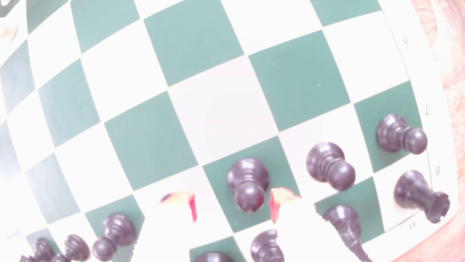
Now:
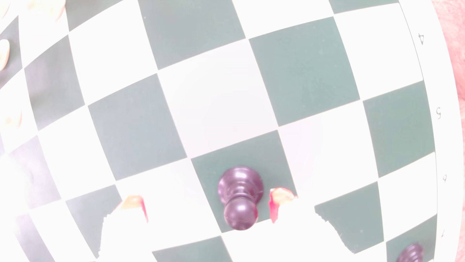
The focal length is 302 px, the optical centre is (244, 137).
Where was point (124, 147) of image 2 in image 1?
[91, 23]
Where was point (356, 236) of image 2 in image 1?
[313, 90]
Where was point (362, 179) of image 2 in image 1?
[303, 26]
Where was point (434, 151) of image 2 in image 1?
[380, 9]
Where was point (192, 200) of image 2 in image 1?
[141, 55]
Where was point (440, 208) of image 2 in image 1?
[411, 75]
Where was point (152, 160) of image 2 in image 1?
[112, 27]
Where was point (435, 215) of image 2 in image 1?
[408, 82]
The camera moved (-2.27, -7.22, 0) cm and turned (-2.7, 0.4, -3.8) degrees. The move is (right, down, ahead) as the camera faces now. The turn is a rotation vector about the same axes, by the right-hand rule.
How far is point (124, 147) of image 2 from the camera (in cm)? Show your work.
Match in image 1: (91, 23)
Lens distortion: too large to triangulate
Depth ≈ 11.7 cm
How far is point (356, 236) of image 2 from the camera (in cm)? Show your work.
Match in image 1: (313, 90)
Lens distortion: too large to triangulate
Depth ≈ 12.7 cm
